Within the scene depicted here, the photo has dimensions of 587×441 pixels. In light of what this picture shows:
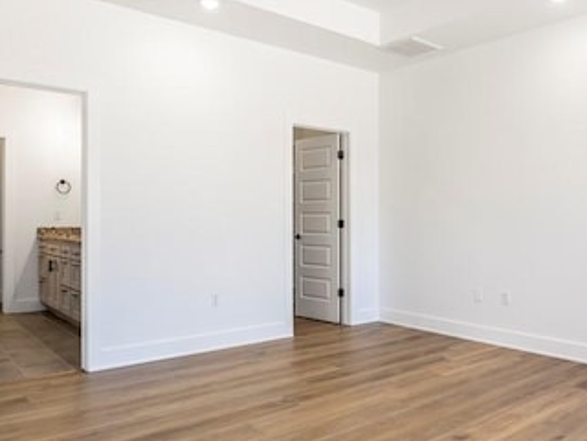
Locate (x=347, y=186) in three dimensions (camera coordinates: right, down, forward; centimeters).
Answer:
(64, -38, 606)

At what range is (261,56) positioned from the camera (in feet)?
17.5

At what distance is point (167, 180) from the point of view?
192 inches

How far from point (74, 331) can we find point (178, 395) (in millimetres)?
2862

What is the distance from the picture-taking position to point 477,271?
5.11 metres

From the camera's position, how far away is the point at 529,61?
458 cm

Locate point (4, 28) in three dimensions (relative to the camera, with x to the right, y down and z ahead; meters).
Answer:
(-1.97, -1.34, 4.16)

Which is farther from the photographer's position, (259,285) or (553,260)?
(259,285)

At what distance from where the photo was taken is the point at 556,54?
4356 mm

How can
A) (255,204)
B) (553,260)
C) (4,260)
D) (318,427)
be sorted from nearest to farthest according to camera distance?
(318,427) → (553,260) → (255,204) → (4,260)

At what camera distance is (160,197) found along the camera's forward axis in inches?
190

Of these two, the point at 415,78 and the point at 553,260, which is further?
the point at 415,78

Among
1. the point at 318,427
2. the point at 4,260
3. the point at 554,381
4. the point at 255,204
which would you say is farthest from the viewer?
the point at 4,260

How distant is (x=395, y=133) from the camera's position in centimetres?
603

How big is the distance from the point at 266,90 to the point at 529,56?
2484 millimetres

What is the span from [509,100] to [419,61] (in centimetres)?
123

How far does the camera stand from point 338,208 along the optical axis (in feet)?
20.2

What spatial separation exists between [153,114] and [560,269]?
3686mm

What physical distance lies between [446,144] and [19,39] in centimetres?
373

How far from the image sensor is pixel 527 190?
4.63m

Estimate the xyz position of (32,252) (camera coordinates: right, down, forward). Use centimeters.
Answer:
(-334, 42, 780)

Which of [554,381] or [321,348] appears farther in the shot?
[321,348]

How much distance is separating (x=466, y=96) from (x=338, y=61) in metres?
1.45
